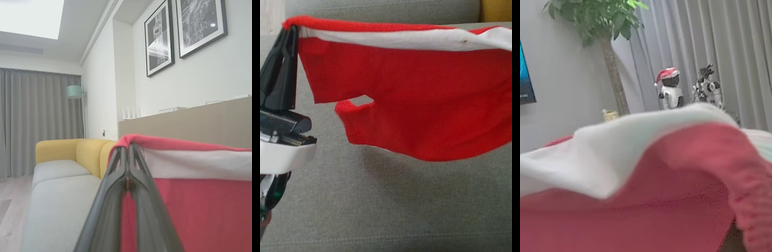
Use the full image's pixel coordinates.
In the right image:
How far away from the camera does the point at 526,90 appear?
3.208m

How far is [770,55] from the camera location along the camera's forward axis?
3.734 metres

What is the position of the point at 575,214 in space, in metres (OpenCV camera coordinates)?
(-0.022, 0.030, 0.137)

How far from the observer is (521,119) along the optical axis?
3.177 meters

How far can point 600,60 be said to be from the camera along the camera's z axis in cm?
397.4

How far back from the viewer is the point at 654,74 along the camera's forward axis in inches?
174.00

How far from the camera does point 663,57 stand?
4.347 metres

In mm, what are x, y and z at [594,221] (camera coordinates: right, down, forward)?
(-16, 32, 134)

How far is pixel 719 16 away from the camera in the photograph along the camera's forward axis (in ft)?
13.021

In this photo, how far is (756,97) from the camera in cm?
386.6

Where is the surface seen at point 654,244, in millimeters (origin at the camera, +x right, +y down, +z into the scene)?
(2, 37, 120)

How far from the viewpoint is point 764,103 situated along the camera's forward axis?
3832mm
